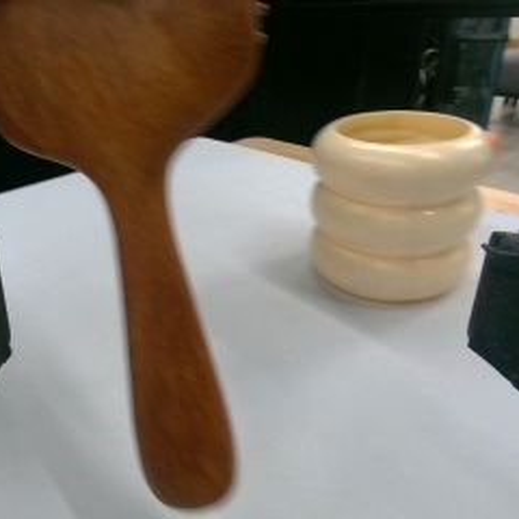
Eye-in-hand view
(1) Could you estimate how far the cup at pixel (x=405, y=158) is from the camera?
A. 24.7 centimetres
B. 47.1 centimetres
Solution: A. 24.7 centimetres
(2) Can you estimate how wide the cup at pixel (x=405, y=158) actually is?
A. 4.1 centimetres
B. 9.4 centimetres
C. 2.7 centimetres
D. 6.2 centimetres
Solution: B. 9.4 centimetres
